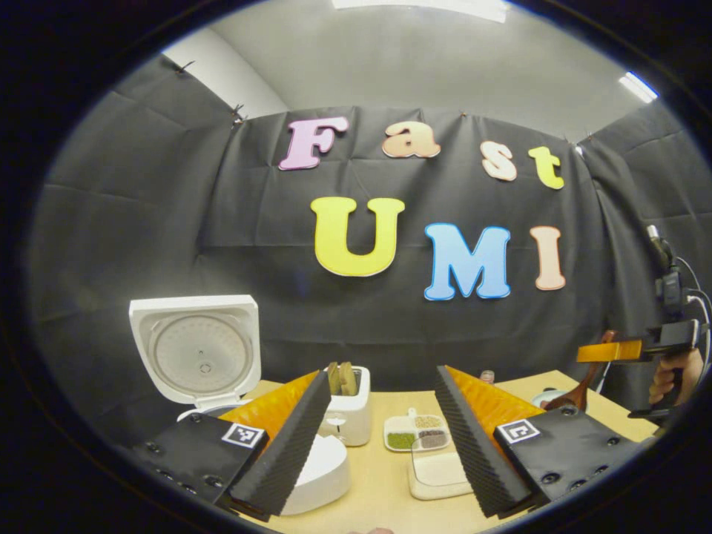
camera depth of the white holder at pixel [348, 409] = 17 in
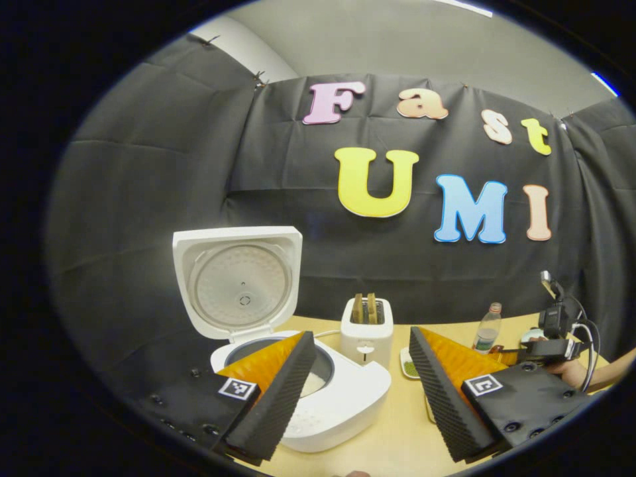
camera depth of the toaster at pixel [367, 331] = 18 in
